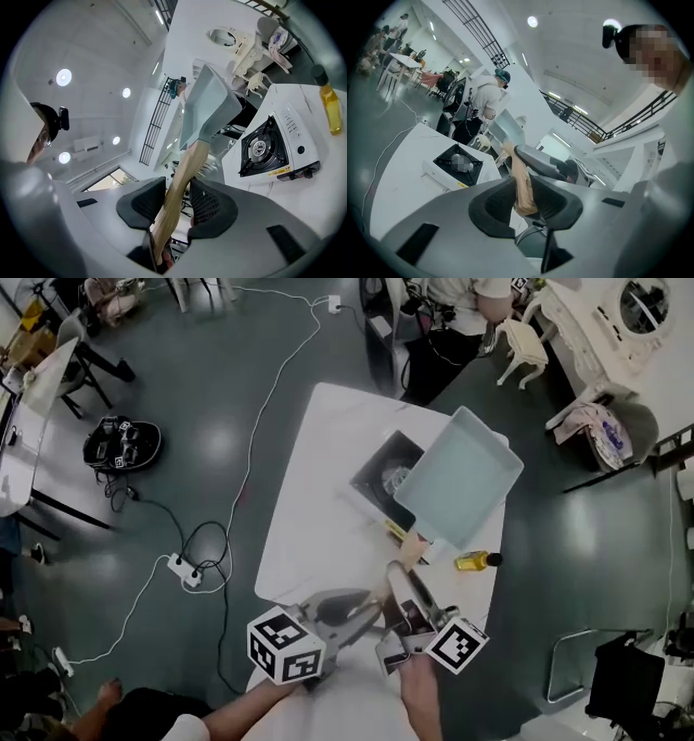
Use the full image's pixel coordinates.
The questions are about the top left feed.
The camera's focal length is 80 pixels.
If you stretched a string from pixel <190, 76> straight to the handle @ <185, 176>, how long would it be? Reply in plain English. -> They're about 3.93 m apart.
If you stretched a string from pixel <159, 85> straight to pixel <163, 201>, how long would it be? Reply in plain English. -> They're about 5.46 m apart.
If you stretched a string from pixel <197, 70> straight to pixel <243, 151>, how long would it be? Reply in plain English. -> They're about 3.00 m apart.
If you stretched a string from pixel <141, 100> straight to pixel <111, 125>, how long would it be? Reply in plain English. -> They're about 2.26 m apart.
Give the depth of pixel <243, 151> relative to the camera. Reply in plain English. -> Somewhere near 0.35 m.
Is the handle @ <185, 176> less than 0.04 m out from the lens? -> no
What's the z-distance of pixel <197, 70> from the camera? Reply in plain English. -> Estimated at 2.23 m.
